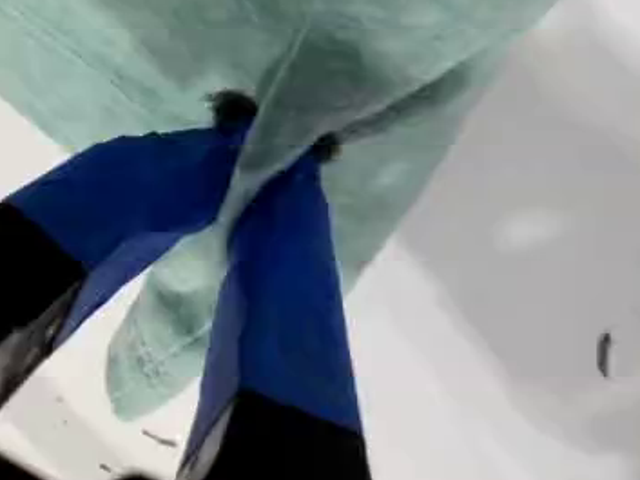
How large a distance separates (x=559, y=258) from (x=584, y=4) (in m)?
0.053

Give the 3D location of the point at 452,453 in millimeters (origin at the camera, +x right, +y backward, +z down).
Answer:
(32, -224, 52)

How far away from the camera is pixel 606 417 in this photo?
7.91 inches

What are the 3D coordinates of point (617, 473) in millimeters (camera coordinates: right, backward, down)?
(66, -210, 52)

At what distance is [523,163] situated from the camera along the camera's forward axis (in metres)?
0.170

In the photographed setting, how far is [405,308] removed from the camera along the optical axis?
20.1 centimetres

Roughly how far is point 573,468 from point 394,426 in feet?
0.137

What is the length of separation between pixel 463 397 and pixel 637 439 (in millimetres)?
37

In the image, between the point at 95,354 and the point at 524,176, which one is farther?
the point at 95,354

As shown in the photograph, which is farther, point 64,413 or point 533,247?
point 64,413

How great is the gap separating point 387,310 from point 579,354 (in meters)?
0.041

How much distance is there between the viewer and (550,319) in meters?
0.190

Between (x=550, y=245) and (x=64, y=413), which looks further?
(x=64, y=413)

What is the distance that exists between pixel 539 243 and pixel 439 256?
0.021 meters

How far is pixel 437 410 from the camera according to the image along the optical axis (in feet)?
0.712

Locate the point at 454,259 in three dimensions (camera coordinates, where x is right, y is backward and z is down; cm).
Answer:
(2.8, -18.9, 0.4)

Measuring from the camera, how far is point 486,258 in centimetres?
18.6

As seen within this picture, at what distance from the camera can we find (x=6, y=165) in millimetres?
219

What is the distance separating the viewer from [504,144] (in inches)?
6.65

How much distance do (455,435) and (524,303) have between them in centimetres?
4.6

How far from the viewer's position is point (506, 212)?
17.8 cm
